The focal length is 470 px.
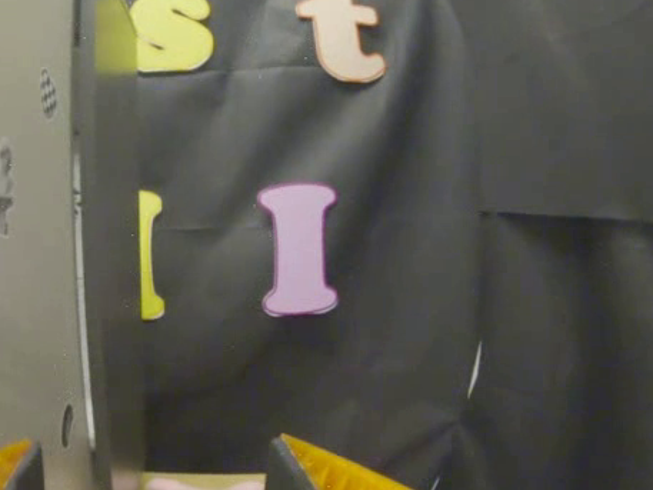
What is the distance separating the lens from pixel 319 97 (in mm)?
1031

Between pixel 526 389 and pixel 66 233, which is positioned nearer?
pixel 66 233

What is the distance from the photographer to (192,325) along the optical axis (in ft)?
3.19

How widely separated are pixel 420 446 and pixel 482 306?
0.43 metres

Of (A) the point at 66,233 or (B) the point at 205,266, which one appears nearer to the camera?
(A) the point at 66,233

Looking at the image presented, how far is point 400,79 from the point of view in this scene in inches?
41.94

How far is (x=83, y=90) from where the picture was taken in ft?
1.24

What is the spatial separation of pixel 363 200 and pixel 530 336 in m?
0.51

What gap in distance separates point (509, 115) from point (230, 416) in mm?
1016

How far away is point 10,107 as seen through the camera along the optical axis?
238 millimetres

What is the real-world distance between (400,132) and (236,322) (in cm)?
62.7

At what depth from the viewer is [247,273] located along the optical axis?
99.9 centimetres

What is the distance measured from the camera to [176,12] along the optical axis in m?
0.95

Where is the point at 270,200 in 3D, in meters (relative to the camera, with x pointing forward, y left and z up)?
(1.004, 0.117, 0.109)

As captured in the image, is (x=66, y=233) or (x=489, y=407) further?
(x=489, y=407)

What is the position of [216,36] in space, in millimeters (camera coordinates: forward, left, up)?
(976, 210, 559)

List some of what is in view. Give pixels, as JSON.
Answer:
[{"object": "dark edge strip", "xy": [106, 247]}]

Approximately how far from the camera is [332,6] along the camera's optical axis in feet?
3.40
